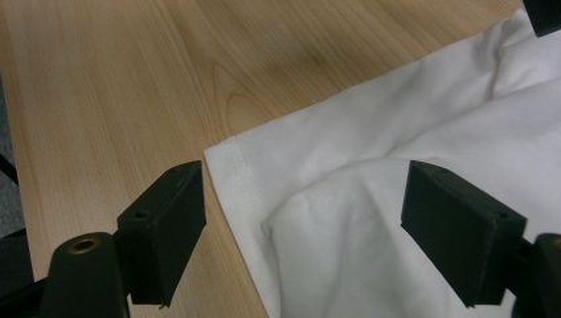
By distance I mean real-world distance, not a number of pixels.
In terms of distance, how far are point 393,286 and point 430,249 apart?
0.056 metres

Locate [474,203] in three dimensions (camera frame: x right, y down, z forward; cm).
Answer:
(4.6, 1.1, 6.7)

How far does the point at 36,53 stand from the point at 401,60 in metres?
0.245

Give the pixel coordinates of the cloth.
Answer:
(397, 199)

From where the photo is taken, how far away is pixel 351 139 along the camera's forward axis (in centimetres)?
15.9

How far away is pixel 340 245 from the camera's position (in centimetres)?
13.5

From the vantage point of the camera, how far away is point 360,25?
192mm

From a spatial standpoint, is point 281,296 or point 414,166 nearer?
point 414,166

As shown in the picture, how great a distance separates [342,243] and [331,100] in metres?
0.082

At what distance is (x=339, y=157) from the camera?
15.5 centimetres

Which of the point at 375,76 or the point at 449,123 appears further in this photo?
the point at 375,76

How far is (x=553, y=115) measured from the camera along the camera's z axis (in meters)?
0.142

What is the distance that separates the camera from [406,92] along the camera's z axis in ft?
0.555

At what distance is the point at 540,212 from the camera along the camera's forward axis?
0.450ft

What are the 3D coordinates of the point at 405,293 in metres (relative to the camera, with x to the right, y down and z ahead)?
(0.055, 0.059, 0.126)

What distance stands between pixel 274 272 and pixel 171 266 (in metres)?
0.073

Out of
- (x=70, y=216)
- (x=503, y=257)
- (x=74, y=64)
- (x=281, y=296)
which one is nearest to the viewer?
(x=503, y=257)

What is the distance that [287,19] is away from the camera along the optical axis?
7.80 inches
